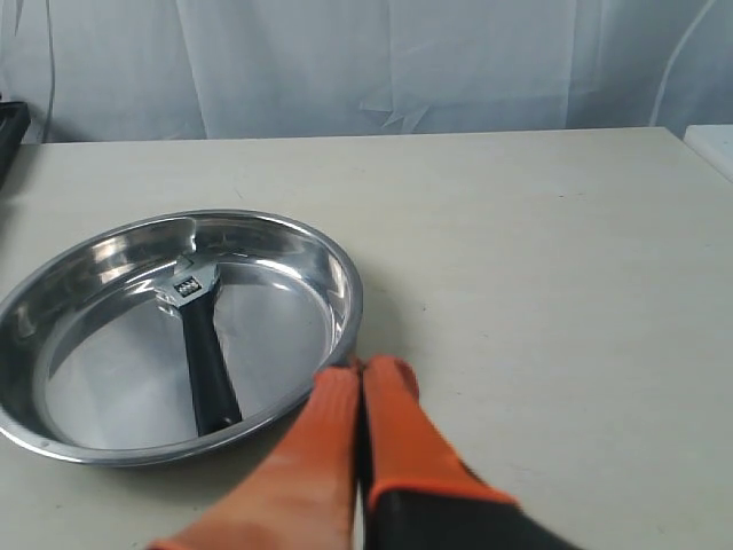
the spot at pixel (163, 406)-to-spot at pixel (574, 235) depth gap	145mm
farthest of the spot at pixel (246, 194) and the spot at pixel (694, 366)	the spot at pixel (246, 194)
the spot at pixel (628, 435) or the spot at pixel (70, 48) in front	the spot at pixel (628, 435)
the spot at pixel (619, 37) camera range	668mm
